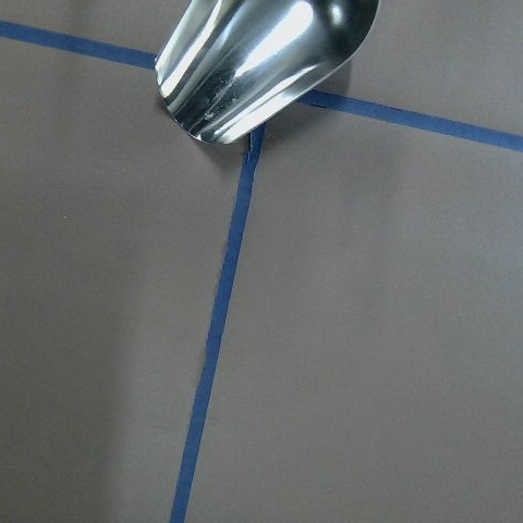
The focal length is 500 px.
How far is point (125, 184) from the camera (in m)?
0.334
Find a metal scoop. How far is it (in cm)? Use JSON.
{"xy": [239, 59], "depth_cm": 30.8}
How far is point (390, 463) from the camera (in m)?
0.358
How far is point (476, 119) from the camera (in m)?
0.344
